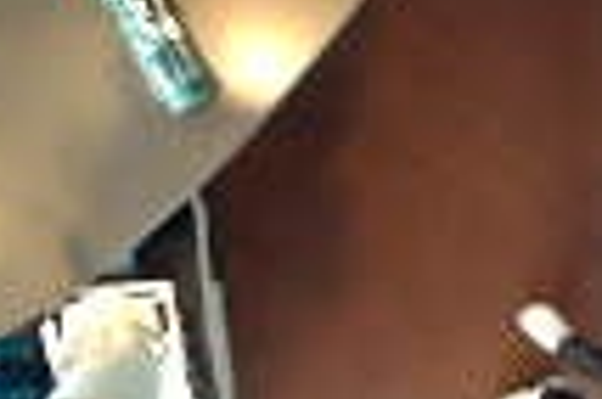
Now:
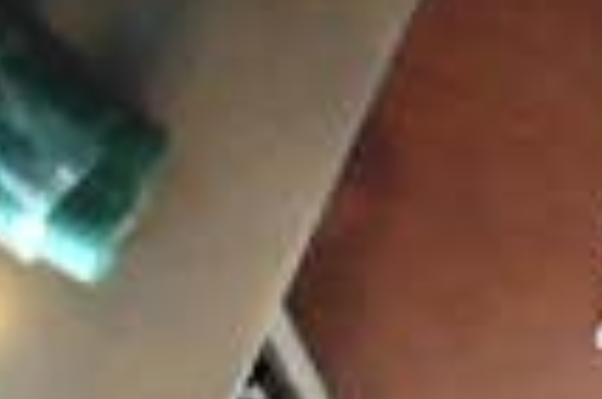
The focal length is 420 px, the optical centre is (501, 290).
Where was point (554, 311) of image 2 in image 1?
[456, 382]
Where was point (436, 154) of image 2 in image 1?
[379, 211]
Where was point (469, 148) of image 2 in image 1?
[408, 213]
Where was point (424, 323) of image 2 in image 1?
[335, 354]
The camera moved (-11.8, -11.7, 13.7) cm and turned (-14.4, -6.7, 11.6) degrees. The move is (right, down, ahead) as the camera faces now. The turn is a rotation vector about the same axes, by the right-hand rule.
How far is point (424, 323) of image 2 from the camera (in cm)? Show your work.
In image 1: (335, 354)
Lens distortion: too large to triangulate
Depth by eye ≈ 105.1 cm
